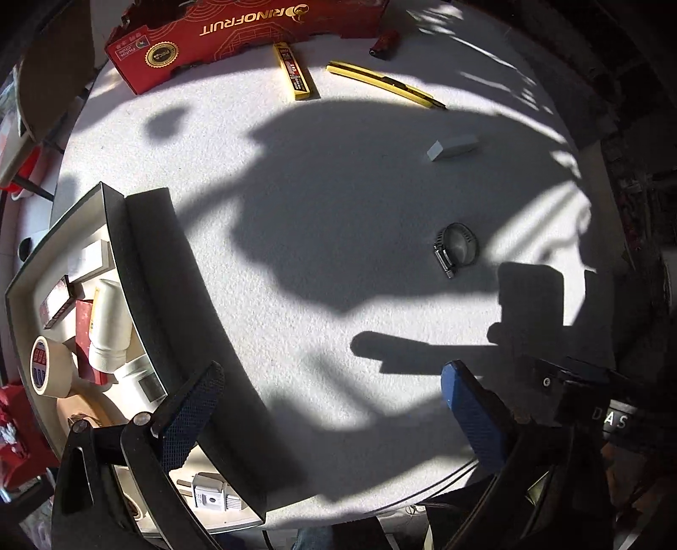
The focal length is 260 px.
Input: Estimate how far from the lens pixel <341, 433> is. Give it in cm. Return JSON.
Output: {"result_cm": 17.3}
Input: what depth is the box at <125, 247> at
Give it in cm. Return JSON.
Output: {"result_cm": 14.1}
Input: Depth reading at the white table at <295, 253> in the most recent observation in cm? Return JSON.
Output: {"result_cm": 17.6}
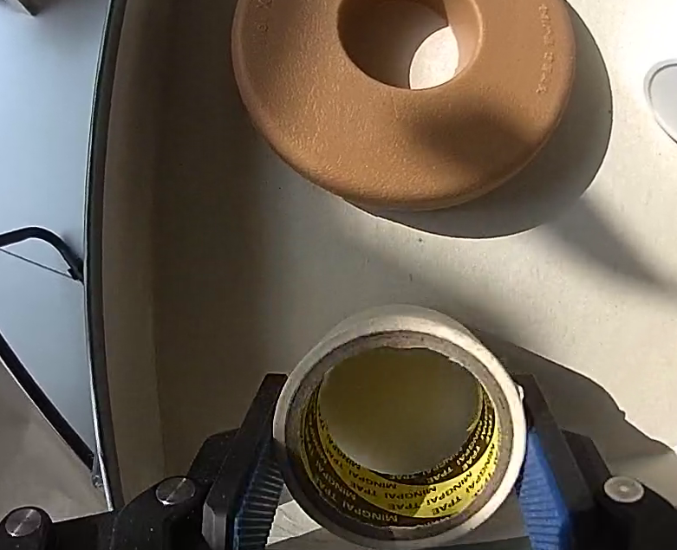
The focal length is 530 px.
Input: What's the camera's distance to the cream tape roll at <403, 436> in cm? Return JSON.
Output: {"result_cm": 12.0}
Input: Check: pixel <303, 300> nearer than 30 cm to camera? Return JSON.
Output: {"result": true}
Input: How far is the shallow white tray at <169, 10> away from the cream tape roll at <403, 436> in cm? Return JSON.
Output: {"result_cm": 12.4}
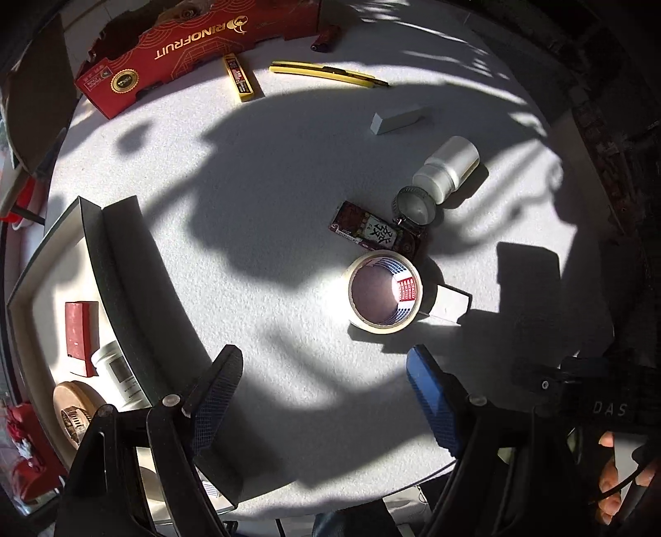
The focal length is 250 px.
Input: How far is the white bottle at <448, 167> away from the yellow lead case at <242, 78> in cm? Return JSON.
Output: {"result_cm": 21.0}
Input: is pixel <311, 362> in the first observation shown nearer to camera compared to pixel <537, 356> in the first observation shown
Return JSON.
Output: {"result": true}
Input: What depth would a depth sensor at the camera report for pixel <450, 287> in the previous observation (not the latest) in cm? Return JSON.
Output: {"result_cm": 12.9}
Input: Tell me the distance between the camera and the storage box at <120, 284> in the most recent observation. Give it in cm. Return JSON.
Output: {"result_cm": 15.8}
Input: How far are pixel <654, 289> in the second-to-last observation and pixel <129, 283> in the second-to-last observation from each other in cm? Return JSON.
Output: {"result_cm": 13.6}
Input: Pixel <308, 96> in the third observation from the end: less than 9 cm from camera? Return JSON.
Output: {"result": false}
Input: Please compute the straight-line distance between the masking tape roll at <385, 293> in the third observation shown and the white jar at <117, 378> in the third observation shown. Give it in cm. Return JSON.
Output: {"result_cm": 19.8}
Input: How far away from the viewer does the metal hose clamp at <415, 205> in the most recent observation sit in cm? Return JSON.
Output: {"result_cm": 18.9}
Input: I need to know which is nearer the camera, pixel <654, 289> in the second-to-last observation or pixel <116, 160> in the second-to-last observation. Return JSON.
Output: {"result": "pixel <116, 160> in the second-to-last observation"}
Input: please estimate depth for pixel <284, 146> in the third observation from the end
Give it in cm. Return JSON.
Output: {"result_cm": 17.9}
